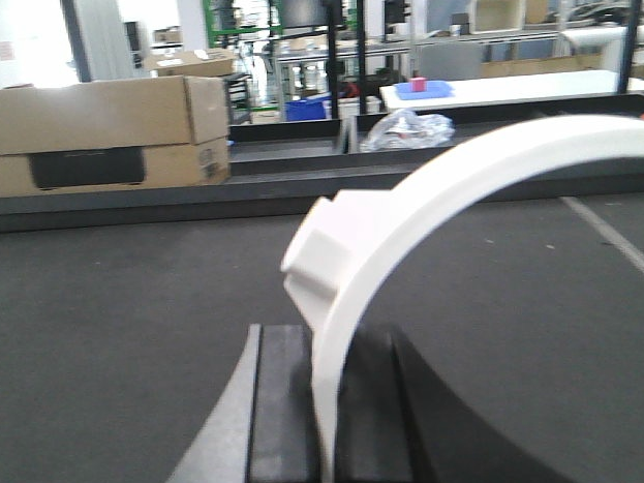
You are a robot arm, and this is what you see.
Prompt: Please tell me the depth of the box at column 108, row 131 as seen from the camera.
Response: 1129 mm from the camera.

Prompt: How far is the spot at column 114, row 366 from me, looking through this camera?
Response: Close to 691 mm.

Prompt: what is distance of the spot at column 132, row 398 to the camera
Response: 631 mm from the camera.

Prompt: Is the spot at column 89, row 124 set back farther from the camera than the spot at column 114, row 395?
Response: yep

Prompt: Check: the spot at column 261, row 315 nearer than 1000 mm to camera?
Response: yep

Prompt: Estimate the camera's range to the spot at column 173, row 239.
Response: Depth: 1047 mm.

